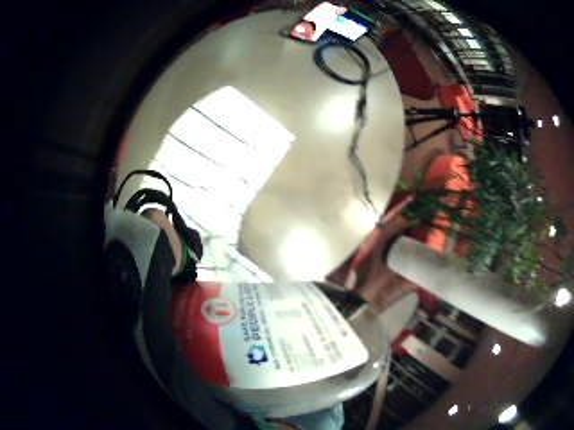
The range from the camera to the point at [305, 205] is 0.29 m.
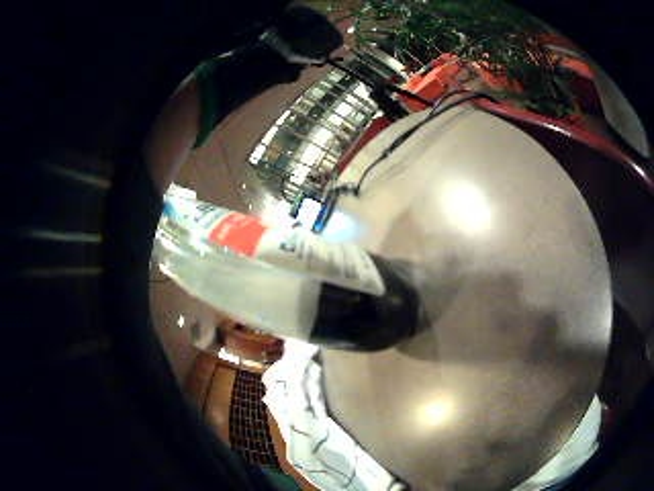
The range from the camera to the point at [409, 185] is 0.16 m.
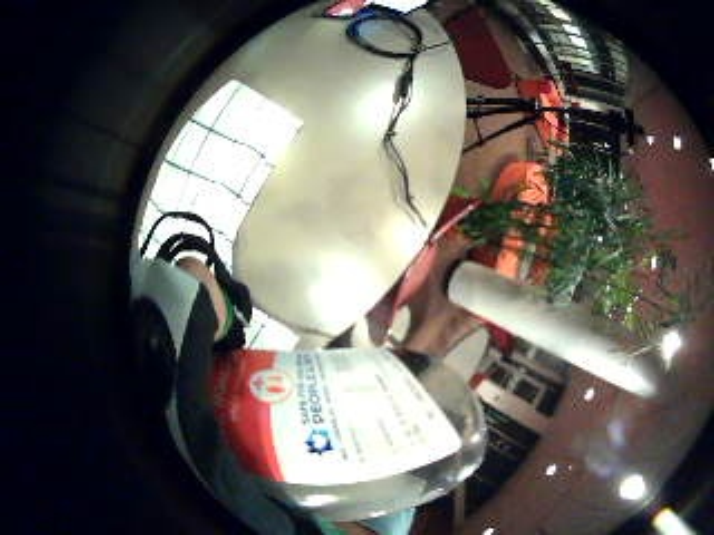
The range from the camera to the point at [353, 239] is 0.28 m.
